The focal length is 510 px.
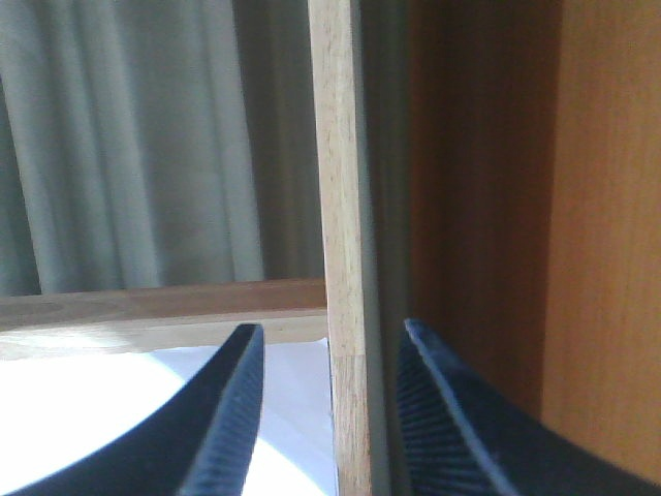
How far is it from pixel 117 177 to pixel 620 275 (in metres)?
0.525

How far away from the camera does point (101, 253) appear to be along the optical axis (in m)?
0.634

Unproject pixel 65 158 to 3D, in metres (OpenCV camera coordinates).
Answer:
(-0.302, -0.084, 0.595)

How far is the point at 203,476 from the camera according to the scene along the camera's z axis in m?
0.068

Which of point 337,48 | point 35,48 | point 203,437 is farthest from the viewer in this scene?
point 35,48

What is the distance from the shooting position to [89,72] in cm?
56.9

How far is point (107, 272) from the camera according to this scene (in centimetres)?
63.2

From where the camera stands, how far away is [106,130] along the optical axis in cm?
59.0

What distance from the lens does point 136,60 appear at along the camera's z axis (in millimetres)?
570

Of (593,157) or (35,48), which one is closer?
(593,157)

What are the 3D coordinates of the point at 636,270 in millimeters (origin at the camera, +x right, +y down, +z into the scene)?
(179, 22, 300)

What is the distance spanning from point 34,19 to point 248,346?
589 mm

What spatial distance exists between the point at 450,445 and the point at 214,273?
59.1 cm

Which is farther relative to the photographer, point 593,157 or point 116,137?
point 116,137

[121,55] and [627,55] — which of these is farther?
[121,55]

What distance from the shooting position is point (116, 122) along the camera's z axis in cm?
58.6

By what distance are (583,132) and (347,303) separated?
0.220m

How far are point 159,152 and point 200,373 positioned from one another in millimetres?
554

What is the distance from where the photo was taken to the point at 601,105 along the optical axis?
1.037 ft

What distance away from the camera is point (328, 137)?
197mm

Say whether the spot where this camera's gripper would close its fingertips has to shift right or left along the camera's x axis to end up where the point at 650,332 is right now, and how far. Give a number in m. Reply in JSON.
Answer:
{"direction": "right", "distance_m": 0.180}

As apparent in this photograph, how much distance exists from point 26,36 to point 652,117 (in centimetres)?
57.8

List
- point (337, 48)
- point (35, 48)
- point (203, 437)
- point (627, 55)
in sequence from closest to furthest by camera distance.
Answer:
1. point (203, 437)
2. point (337, 48)
3. point (627, 55)
4. point (35, 48)

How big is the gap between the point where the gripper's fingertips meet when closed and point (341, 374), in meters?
0.113

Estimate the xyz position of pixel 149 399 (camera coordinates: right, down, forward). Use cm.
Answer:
(-12.5, 11.7, 36.2)

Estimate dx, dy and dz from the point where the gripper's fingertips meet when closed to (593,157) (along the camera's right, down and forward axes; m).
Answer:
(0.168, -0.077, 0.208)

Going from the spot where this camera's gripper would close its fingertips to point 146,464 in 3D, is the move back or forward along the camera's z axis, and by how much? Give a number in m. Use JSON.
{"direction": "back", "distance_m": 0.056}
